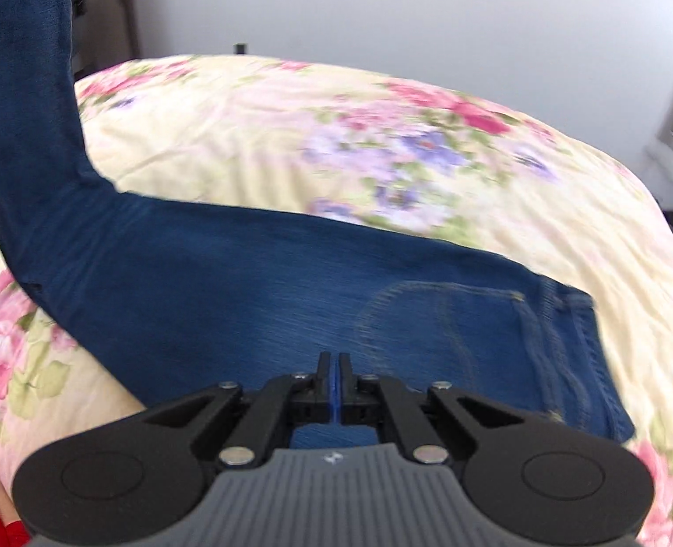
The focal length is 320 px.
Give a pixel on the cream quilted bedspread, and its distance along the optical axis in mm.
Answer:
(338, 131), 480 mm

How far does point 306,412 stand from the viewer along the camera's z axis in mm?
88

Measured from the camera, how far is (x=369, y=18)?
1.342 meters

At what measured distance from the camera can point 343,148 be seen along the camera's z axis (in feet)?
1.484

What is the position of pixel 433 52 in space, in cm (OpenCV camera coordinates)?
(50.2, -114.5, 137.7)

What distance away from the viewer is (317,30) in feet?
4.879

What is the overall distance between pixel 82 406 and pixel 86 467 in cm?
28.4

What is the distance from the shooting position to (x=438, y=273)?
308 millimetres

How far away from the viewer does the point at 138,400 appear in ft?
0.761

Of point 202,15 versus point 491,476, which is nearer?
point 491,476

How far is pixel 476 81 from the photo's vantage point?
1.405 m

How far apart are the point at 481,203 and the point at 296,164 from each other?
25.1cm

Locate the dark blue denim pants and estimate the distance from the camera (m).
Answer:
[260, 294], 0.296 m

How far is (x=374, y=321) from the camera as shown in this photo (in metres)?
0.284

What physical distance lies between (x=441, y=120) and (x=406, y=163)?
0.166 metres

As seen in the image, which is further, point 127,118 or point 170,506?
point 127,118

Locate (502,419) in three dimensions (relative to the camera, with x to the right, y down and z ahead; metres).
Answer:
(0.042, 0.036, 0.069)

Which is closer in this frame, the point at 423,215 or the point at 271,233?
the point at 271,233

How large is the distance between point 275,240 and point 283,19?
1.864m
